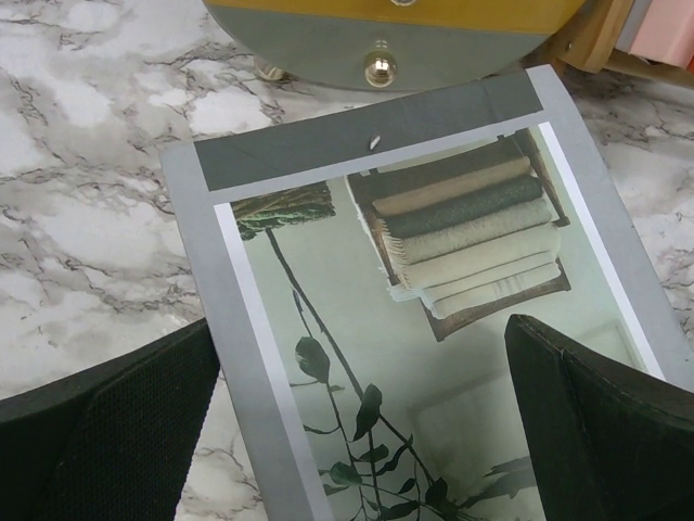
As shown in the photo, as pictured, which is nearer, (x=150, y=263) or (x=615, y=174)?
(x=150, y=263)

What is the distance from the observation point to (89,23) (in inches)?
14.58

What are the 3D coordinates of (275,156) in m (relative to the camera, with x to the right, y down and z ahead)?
(-0.024, -0.035, 0.161)

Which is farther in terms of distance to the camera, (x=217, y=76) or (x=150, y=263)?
(x=217, y=76)

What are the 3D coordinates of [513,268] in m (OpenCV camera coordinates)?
(0.059, 0.003, 0.162)

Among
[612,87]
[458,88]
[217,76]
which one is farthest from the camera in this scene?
[612,87]

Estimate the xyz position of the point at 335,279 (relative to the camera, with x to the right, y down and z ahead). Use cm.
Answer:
(-0.3, 0.6, 15.3)

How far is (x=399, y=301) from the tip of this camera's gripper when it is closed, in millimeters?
14

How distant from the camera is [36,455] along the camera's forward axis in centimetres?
7.3

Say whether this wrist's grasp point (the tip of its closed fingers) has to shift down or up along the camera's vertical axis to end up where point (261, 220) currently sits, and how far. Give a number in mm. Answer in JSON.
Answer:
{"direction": "up", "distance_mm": 33}

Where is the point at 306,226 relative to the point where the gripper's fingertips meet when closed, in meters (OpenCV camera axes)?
(-0.019, -0.031, 0.007)

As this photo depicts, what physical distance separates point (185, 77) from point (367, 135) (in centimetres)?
25.6

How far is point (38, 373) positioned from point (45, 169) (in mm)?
140

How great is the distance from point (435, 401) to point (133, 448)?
86 millimetres

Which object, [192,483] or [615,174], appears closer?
[192,483]

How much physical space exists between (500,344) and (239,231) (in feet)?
0.31

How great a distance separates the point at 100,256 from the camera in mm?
336

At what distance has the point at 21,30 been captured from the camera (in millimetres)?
365

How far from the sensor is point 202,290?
5.78 inches

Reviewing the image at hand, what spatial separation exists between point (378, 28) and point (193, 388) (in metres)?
0.25

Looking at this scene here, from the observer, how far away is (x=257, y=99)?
0.37m

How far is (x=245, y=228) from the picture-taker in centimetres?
15.3

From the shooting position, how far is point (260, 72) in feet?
1.19

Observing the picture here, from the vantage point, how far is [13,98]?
354 mm

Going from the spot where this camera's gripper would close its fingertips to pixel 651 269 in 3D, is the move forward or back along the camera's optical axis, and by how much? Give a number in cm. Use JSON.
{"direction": "forward", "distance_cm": 1.9}

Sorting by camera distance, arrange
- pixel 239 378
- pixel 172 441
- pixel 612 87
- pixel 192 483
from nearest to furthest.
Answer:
pixel 172 441 → pixel 239 378 → pixel 192 483 → pixel 612 87

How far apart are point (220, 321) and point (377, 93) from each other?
0.931 feet
